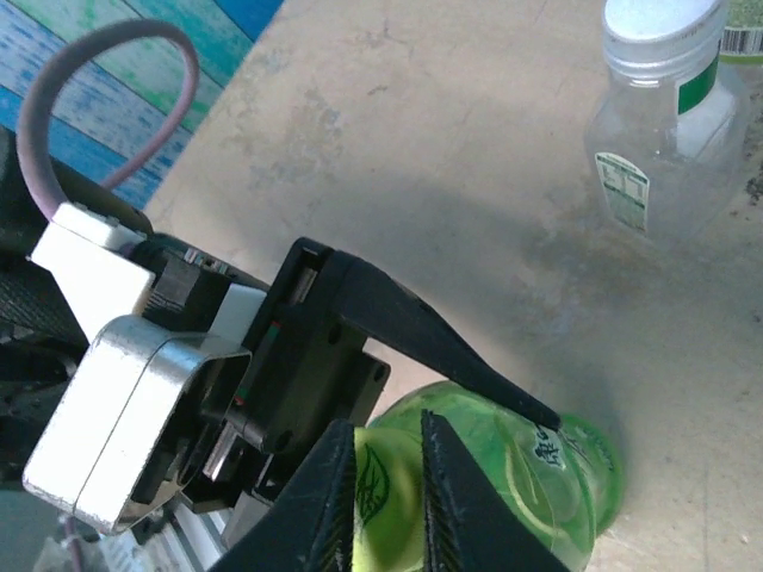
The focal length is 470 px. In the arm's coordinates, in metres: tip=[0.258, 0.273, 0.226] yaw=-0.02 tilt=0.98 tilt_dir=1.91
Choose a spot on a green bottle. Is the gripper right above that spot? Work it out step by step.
Green bottle: at (557, 479)
Spot straight below the gripper: (393, 443)
Offset right in the picture ≈ 0.021 m
Offset up in the picture ≈ -0.008 m
Picture right, in the arm's axes = (cos(yaw), sin(yaw)) = (cos(-0.02), sin(-0.02)) = (1.000, -0.020)
Picture up, in the arm's axes = (-sin(yaw), cos(yaw)) = (0.020, 1.000)
Move = offset right · picture right + offset up · picture up = 0.021 · (1.000, -0.020) + (-0.008) · (0.020, 1.000) = (0.021, -0.008) m
New position = tip + move = (0.258, 0.273) + (0.021, -0.008) = (0.279, 0.265) m
Length of the move = √(0.021² + (-0.008)²) = 0.022 m
Lined up (within 0.02 m)? 0.022 ≥ 0.02, so no
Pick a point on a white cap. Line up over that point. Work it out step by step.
White cap: at (656, 38)
Spot straight below the gripper: (393, 443)
Offset right in the picture ≈ 0.076 m
Offset up in the picture ≈ 0.136 m
Picture right, in the arm's axes = (cos(yaw), sin(yaw)) = (cos(-0.02), sin(-0.02)) = (1.000, -0.020)
Picture up, in the arm's axes = (-sin(yaw), cos(yaw)) = (0.020, 1.000)
Move = offset right · picture right + offset up · picture up = 0.076 · (1.000, -0.020) + 0.136 · (0.020, 1.000) = (0.079, 0.134) m
New position = tip + move = (0.258, 0.273) + (0.079, 0.134) = (0.337, 0.407) m
Length of the move = √(0.079² + 0.134²) = 0.156 m
Lined up before the move (within 0.02 m)? 0.156 ≥ 0.02, so no
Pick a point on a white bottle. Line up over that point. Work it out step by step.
White bottle: at (665, 130)
Spot straight below the gripper: (393, 443)
Offset right in the picture ≈ 0.078 m
Offset up in the picture ≈ 0.133 m
Picture right, in the arm's axes = (cos(yaw), sin(yaw)) = (cos(-0.02), sin(-0.02)) = (1.000, -0.020)
Picture up, in the arm's axes = (-sin(yaw), cos(yaw)) = (0.020, 1.000)
Move = offset right · picture right + offset up · picture up = 0.078 · (1.000, -0.020) + 0.133 · (0.020, 1.000) = (0.081, 0.131) m
New position = tip + move = (0.258, 0.273) + (0.081, 0.131) = (0.339, 0.404) m
Length of the move = √(0.081² + 0.131²) = 0.154 m
Lined up before the move (within 0.02 m)? 0.154 ≥ 0.02, so no
